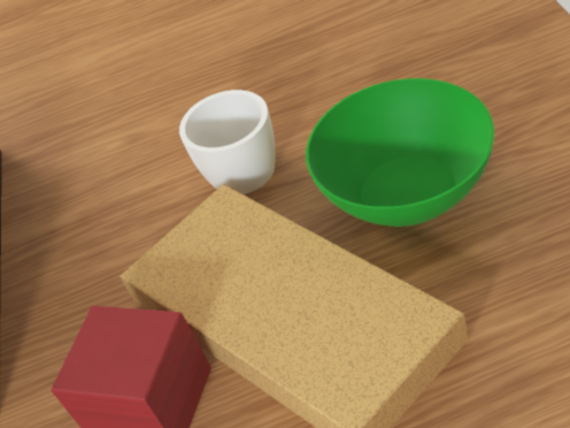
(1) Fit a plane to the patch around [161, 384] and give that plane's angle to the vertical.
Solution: roughly 0°
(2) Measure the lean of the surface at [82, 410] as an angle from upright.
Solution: roughly 0°
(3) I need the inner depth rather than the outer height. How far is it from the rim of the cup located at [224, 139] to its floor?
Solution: roughly 3.5 centimetres
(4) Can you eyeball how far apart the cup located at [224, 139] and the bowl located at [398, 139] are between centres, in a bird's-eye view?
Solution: roughly 10.4 centimetres
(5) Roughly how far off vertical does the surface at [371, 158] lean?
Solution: roughly 43°
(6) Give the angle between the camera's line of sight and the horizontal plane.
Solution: roughly 44°
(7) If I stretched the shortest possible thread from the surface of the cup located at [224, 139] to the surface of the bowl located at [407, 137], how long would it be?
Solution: roughly 3.1 centimetres
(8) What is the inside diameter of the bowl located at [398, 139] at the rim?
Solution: roughly 9.3 centimetres
